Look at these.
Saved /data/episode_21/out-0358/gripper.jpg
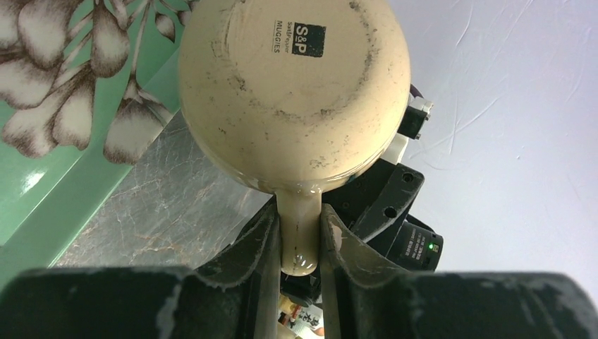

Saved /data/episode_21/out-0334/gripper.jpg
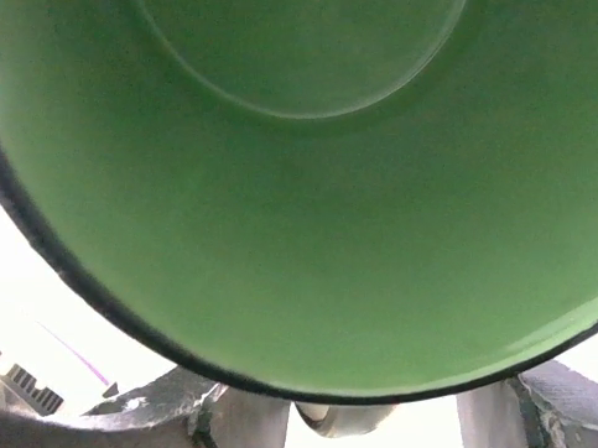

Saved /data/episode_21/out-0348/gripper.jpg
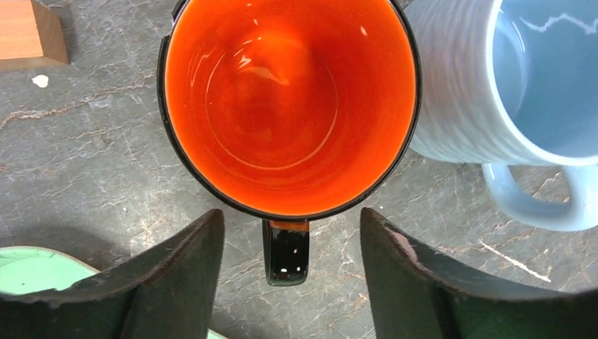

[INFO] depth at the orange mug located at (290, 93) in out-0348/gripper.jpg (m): 0.185
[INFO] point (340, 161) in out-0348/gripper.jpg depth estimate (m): 0.153
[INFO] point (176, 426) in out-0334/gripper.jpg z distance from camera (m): 0.063
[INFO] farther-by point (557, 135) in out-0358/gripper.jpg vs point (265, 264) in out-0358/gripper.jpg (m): 0.474
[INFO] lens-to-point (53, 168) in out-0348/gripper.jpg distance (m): 0.178
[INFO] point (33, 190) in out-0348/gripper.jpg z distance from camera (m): 0.177
